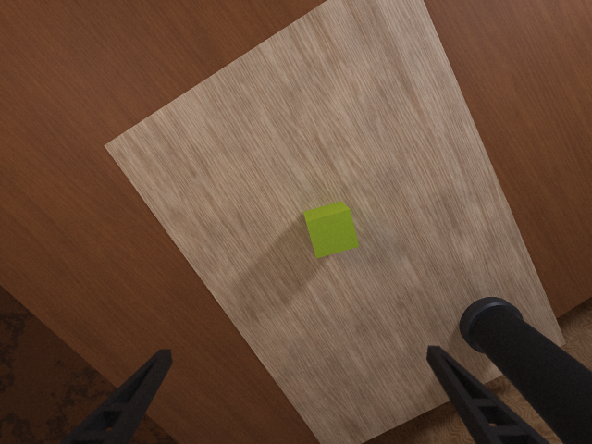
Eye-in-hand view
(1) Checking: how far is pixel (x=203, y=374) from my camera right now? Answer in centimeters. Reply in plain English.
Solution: The z-distance from the camera to pixel (x=203, y=374) is 49.2 centimeters.
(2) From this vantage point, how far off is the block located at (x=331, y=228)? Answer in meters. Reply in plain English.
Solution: The distance between the lens and the block located at (x=331, y=228) is 0.377 meters.
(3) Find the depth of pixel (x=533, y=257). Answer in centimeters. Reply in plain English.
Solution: The depth of pixel (x=533, y=257) is 46.1 centimeters.
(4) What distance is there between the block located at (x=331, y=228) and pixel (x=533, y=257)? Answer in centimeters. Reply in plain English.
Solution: The block located at (x=331, y=228) and pixel (x=533, y=257) are 32.8 centimeters apart.
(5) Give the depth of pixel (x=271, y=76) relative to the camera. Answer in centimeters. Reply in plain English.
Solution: Pixel (x=271, y=76) is at a depth of 38.8 centimeters.
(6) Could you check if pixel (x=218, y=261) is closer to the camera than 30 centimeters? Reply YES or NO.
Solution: NO
